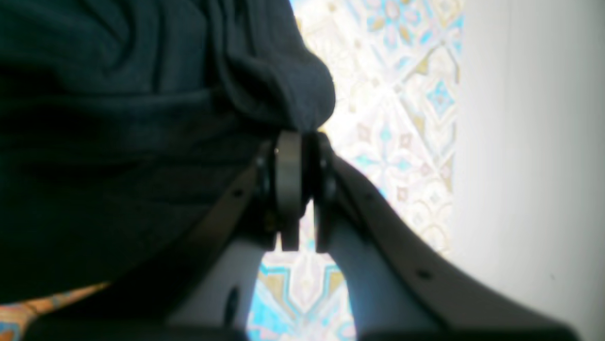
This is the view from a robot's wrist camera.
depth reading for the surface at 293,323 (metres): 0.20
straight-line distance the black fabric at 100,138 to the surface at 28,55 (metres): 0.05
the surface at 203,270/the black fabric at 100,138 farther from lens: black fabric at 100,138
